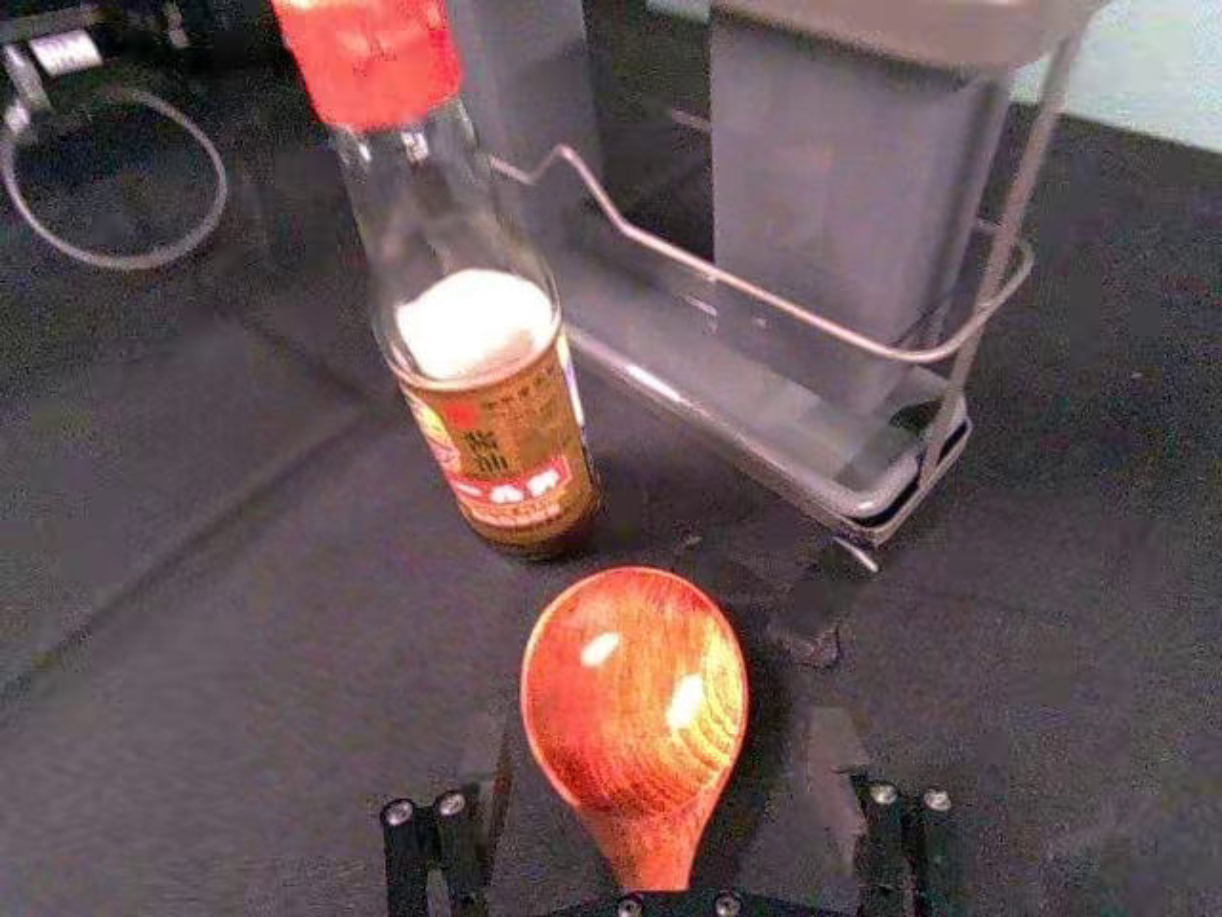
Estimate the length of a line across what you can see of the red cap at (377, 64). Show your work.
Physical span ≈ 2.9 cm
Edges: (300, 64), (461, 64)
Span in pixels = 461 − 300 = 161 px
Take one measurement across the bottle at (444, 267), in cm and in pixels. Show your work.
Physical span ≈ 3.8 cm
Edges: (375, 289), (527, 243)
Span in pixels = √((527 − 375)² + (289 − 243)²) = 159 px
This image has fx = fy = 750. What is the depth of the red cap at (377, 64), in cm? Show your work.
Depth = focal length × physical span ÷ span in pixels = 750 × 2.9 ÷ 161 = 13.5 cm
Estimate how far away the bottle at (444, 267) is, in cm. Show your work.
Depth = focal length × physical span ÷ span in pixels = 750 × 3.8 ÷ 159 = 17.9 cm
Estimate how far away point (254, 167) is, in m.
0.439
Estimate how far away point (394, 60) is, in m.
0.133
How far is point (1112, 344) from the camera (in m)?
0.295
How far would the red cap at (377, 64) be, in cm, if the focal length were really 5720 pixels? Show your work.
Depth = focal length × physical span ÷ span in pixels = 5720 × 2.9 ÷ 161 = 103.0 cm
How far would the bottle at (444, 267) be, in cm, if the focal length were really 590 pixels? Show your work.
Depth = focal length × physical span ÷ span in pixels = 590 × 3.8 ÷ 159 = 14.1 cm
